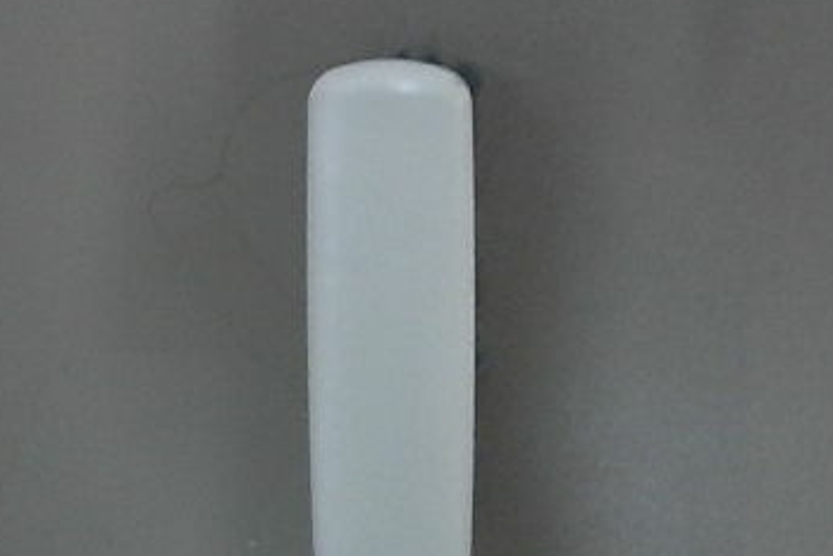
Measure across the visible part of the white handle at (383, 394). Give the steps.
Actual size ~ 3.7 cm
Endpoints: (311, 394), (471, 394)
Apparent size = 471 - 311 = 160 px
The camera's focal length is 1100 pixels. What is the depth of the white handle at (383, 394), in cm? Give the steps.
Depth = focal length * actual size / apparent size = 1100 * 3.7 / 160 = 25.4 cm
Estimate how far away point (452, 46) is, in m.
0.294
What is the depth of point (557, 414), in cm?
30.0
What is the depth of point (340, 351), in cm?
25.2
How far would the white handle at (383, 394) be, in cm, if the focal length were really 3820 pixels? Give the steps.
Depth = focal length * actual size / apparent size = 3820 * 3.7 / 160 = 88.3 cm
